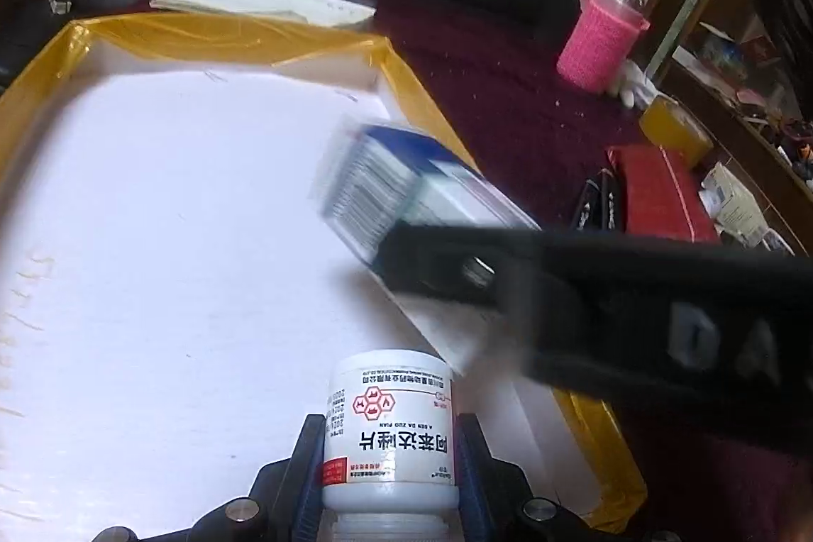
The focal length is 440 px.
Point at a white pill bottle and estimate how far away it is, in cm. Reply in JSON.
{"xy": [389, 491], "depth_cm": 8.6}
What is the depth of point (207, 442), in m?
0.12
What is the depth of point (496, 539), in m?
0.07
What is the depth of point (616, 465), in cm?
11.7
